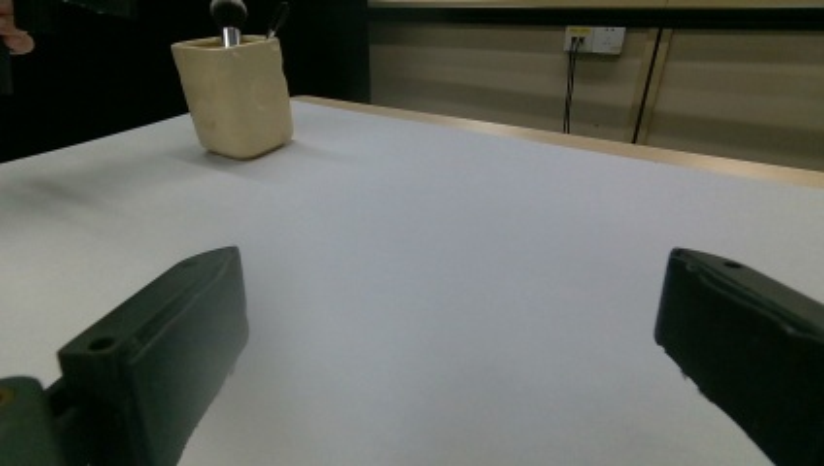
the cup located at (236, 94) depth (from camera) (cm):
39.5
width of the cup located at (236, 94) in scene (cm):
9.4
